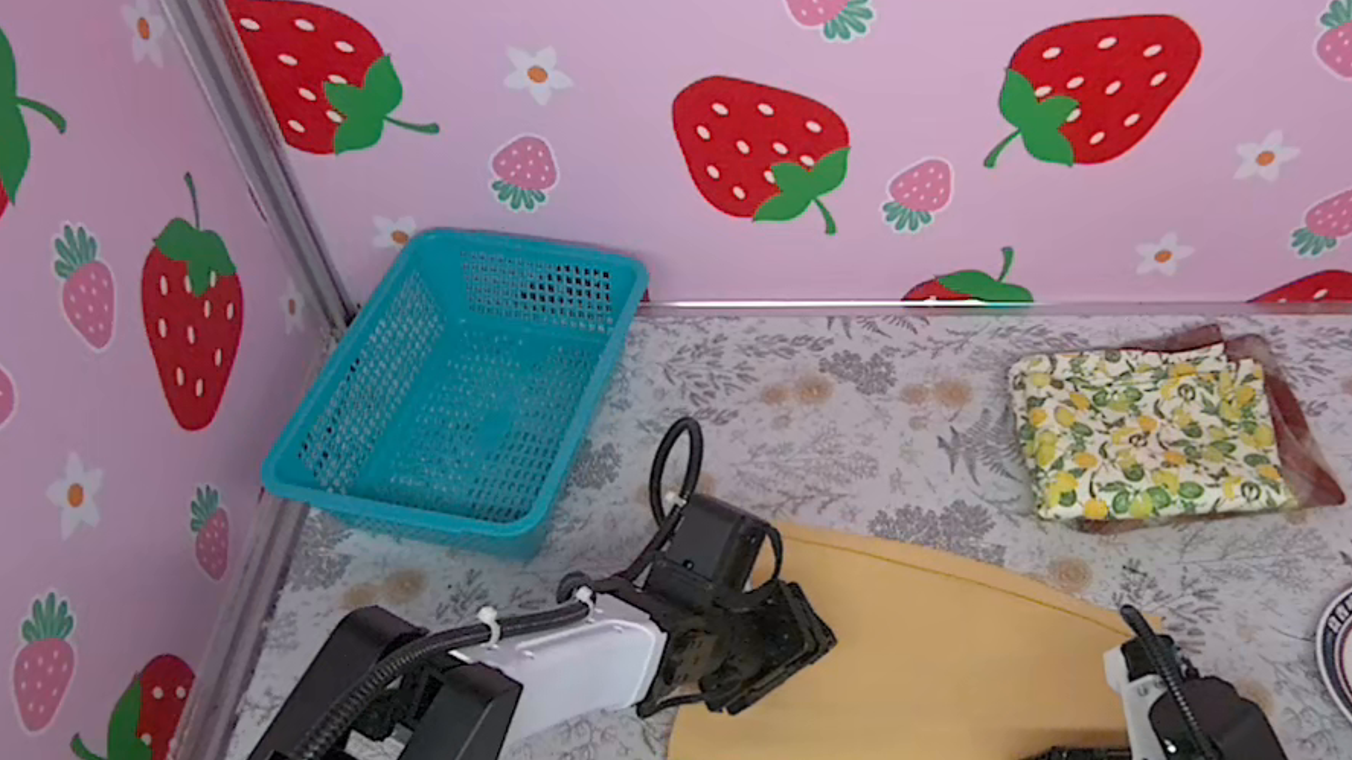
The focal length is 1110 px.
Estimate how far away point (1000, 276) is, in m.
1.248
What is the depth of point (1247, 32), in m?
1.038
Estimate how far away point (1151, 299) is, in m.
1.286
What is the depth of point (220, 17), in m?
0.990
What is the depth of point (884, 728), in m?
0.907
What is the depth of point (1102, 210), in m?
1.185
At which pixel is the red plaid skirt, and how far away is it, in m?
(1310, 478), 1.076 m
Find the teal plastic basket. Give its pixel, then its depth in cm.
(458, 407), 115.8 cm
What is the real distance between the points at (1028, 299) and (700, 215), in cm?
39.2
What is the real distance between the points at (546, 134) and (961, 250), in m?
0.455
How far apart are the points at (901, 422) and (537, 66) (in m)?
0.497
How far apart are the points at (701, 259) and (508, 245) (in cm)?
20.5
